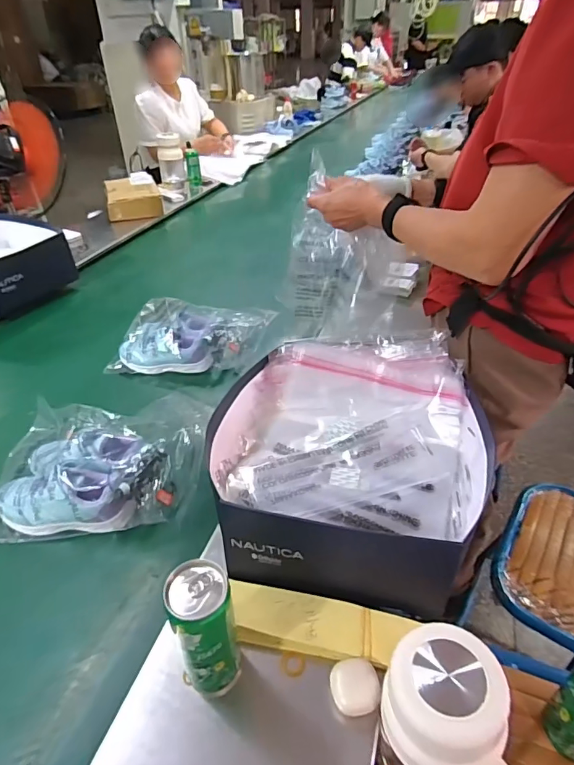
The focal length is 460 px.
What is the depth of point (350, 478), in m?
0.554
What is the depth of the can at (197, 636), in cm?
43.5
